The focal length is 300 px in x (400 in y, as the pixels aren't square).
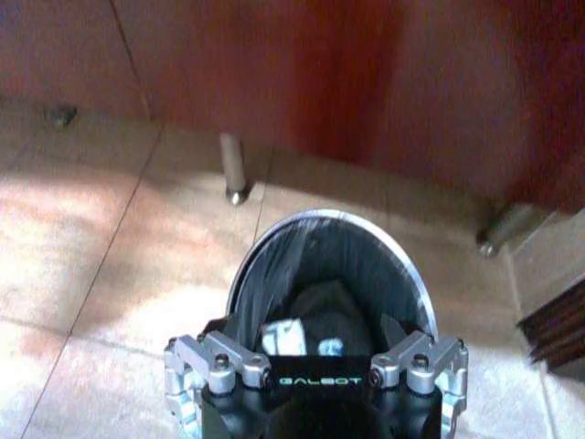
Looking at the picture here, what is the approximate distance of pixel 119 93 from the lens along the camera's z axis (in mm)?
529

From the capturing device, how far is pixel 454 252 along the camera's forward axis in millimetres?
709

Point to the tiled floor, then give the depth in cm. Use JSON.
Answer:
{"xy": [101, 228], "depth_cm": 68.1}

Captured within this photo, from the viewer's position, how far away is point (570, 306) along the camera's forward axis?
20.55 inches

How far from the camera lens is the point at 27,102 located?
82.1 cm

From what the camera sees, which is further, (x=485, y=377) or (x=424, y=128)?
(x=485, y=377)

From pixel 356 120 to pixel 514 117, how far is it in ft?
0.74

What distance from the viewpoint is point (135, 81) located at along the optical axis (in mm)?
502

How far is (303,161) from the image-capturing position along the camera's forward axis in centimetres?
79.6

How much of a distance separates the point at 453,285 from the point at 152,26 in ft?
2.28

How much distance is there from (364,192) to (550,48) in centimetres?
43.8

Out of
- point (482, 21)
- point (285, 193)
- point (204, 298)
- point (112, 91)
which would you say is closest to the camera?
point (482, 21)

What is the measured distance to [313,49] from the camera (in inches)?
16.26

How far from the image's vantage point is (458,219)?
0.75 metres

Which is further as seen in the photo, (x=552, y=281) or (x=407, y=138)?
(x=552, y=281)

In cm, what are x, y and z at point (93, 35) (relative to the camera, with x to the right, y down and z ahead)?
(-31.1, -22.3, 45.7)

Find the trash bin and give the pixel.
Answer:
(274,257)

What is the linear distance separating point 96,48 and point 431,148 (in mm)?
554

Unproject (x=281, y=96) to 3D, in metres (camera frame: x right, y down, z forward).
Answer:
(-0.022, -0.155, 0.473)
